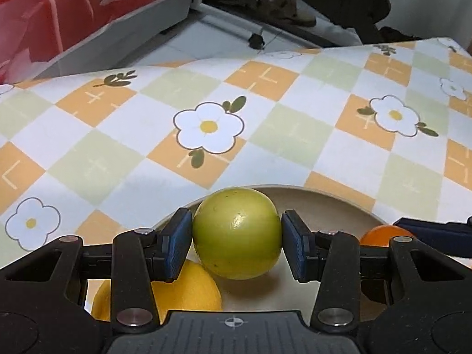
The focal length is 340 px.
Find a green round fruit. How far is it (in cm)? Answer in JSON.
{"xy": [237, 232], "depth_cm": 13.6}
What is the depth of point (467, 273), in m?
0.067
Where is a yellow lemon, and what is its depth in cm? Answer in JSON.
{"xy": [192, 293], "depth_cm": 13.7}
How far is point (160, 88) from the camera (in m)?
0.305
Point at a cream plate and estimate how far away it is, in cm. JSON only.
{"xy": [338, 200], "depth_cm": 20.7}
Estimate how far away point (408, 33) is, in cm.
122.1
